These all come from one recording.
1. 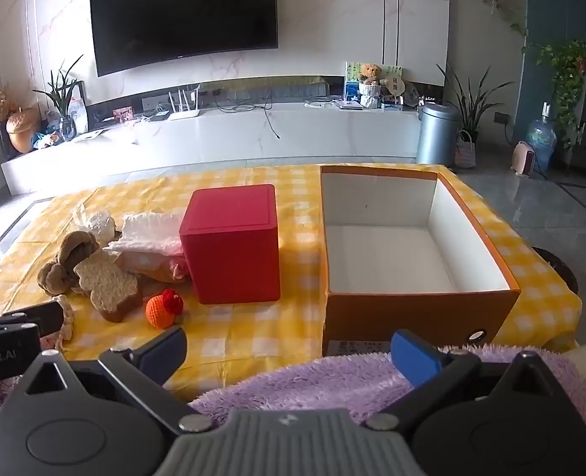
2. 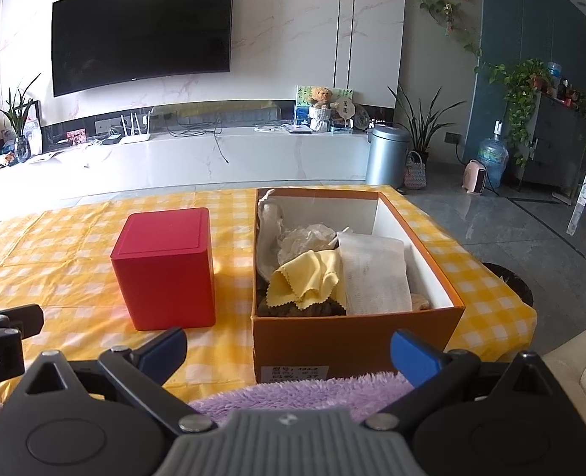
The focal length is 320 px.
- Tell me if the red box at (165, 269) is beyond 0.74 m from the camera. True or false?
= false
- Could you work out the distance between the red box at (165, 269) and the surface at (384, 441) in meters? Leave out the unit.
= 0.34
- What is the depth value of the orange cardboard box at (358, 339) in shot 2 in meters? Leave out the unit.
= 0.28
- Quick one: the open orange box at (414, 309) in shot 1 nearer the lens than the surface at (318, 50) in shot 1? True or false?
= true
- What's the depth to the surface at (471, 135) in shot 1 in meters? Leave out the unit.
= 1.90
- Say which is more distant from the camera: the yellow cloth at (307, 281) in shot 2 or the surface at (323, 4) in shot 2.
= surface at (323, 4) in shot 2
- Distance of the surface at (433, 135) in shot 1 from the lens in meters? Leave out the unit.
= 1.73
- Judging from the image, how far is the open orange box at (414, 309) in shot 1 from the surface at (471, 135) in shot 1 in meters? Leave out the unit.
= 2.13
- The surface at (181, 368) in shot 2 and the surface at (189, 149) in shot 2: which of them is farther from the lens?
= surface at (189, 149) in shot 2
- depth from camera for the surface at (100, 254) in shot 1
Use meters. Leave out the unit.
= 0.43
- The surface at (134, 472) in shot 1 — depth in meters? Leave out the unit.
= 0.04
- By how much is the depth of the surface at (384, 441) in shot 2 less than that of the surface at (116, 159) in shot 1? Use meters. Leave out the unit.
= 1.78
